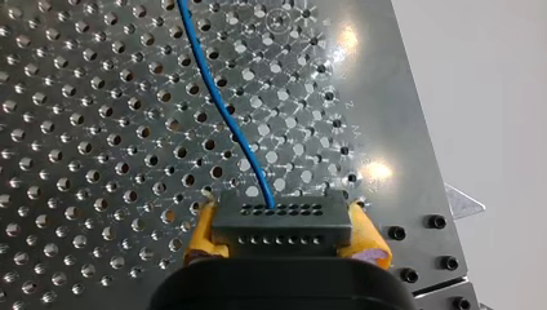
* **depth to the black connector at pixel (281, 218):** 115 mm
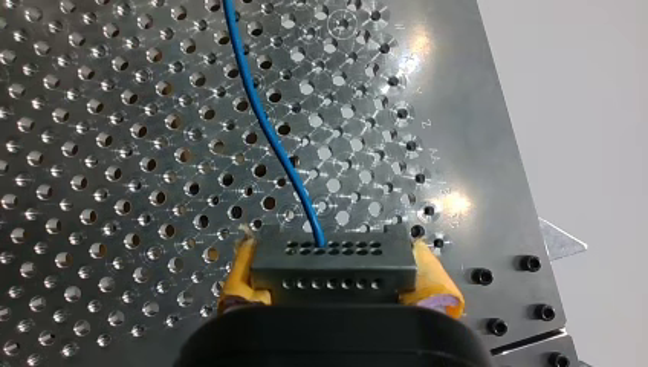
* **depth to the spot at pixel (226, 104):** 268 mm
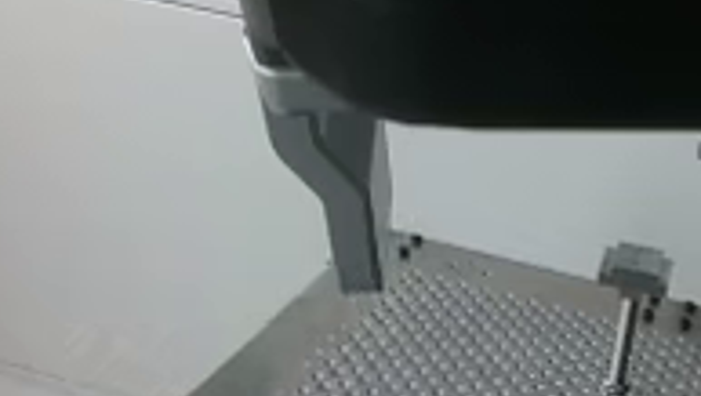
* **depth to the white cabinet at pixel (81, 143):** 1690 mm
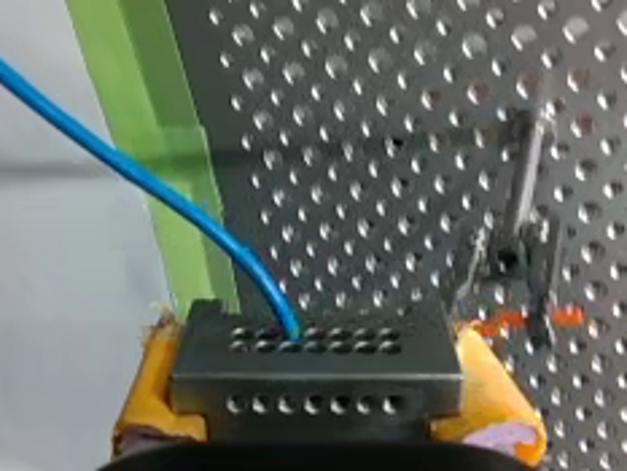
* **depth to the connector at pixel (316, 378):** 111 mm
